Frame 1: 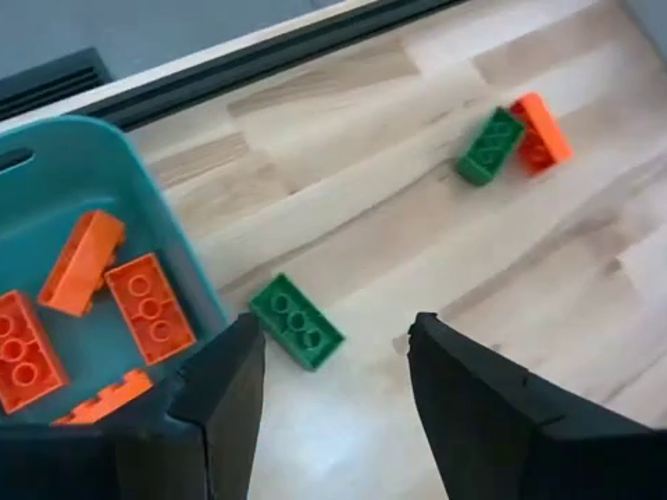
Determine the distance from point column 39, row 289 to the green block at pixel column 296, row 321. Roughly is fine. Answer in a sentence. That's roughly 7 inches.
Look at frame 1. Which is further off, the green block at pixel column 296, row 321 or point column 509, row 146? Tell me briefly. Point column 509, row 146, by depth.
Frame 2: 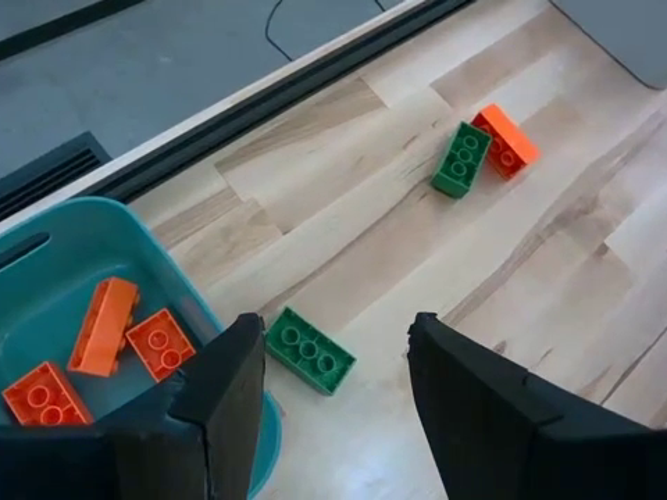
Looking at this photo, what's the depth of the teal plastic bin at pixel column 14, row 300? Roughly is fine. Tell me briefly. 11 inches.
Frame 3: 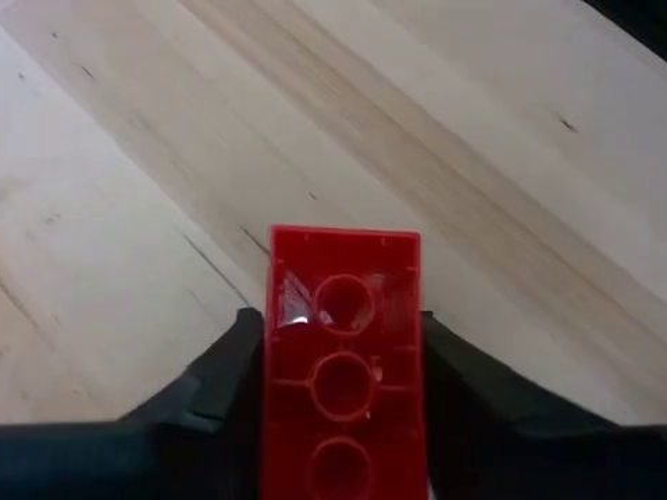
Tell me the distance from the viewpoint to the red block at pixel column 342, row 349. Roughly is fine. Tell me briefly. 3 inches.
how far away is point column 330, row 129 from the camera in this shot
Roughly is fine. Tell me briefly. Roughly 5 inches from the viewpoint.
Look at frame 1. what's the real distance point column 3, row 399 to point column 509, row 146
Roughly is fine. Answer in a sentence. It's about 16 inches.
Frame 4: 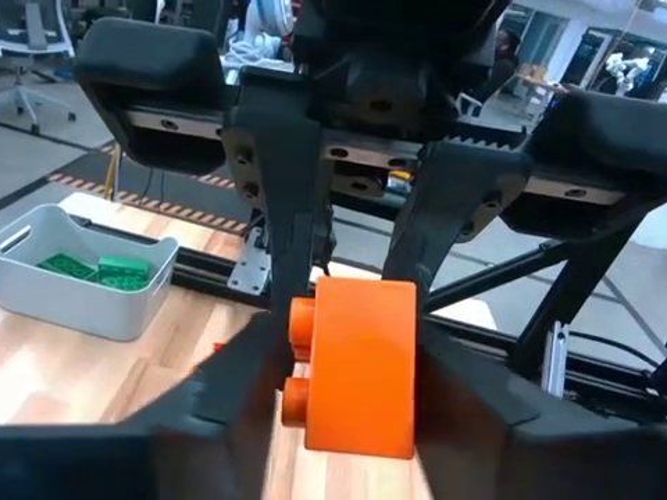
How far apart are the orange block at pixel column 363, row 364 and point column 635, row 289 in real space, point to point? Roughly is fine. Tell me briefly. About 142 inches apart.
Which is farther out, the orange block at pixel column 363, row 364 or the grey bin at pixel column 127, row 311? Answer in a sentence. The grey bin lies farther out.
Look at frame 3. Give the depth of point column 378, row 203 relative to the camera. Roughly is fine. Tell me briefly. 5 inches.
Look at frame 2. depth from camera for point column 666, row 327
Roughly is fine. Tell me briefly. 16 inches or so.
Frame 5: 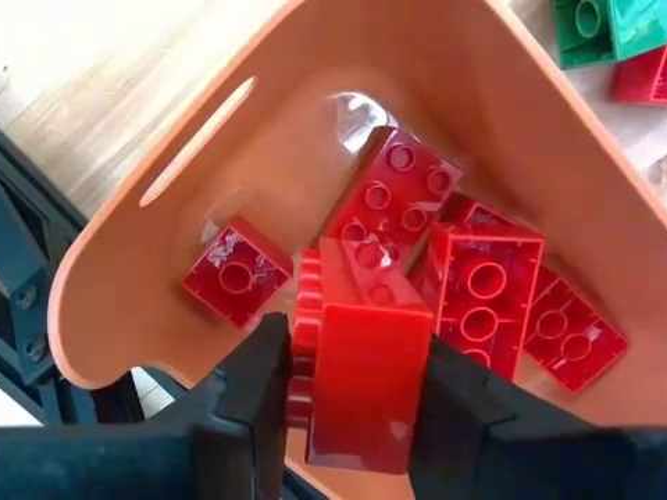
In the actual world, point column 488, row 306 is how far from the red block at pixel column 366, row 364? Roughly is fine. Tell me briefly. roughly 4 inches
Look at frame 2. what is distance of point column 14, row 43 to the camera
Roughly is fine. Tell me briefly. Roughly 52 inches from the viewpoint.
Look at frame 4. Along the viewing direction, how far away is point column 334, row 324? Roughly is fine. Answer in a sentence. Point column 334, row 324 sits about 3 inches away.
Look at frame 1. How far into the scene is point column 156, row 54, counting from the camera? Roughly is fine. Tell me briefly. Close to 48 inches.
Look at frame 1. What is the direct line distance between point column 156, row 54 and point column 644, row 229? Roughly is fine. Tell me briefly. Looks like 49 inches.
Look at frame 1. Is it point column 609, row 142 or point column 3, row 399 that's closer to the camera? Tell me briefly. Point column 3, row 399.
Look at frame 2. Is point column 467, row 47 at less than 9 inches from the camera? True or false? false
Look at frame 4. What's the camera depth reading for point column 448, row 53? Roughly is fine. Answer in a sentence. I'd say 5 inches.
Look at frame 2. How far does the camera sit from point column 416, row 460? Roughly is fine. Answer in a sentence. Point column 416, row 460 sits about 13 inches away.
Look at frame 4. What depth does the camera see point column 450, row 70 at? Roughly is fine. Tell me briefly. Close to 6 inches.
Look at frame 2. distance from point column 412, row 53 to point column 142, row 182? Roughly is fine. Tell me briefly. Roughly 12 inches.
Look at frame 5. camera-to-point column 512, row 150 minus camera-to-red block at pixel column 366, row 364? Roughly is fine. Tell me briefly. 3 inches more distance.
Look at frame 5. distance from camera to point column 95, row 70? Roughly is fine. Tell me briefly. Around 7 inches.
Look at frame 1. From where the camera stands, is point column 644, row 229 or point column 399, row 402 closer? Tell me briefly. Point column 399, row 402.
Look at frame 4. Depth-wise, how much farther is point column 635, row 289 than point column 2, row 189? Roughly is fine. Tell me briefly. 36 inches, approximately.
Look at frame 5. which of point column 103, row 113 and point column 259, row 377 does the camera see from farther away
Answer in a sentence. Point column 103, row 113 is further away.
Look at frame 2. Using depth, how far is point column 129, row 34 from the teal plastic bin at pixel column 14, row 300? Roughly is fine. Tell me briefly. ~55 inches
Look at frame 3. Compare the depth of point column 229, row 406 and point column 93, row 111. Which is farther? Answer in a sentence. Point column 93, row 111 sits farther back.
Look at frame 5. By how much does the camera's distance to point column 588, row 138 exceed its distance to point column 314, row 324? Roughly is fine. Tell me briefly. 1 inch, approximately.
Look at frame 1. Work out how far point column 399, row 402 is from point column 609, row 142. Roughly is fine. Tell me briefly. Straight line: 13 inches.
